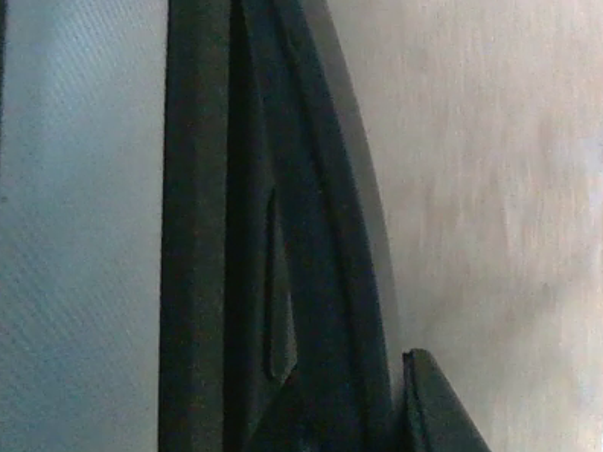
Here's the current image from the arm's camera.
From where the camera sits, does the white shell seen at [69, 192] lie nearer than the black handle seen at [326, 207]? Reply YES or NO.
NO

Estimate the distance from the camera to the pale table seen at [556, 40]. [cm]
about 12.0cm

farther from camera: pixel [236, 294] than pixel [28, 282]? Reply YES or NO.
YES

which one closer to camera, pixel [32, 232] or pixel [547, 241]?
pixel [32, 232]

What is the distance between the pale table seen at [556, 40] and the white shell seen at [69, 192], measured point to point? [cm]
about 10.0cm

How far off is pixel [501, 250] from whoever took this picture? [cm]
about 12.6cm

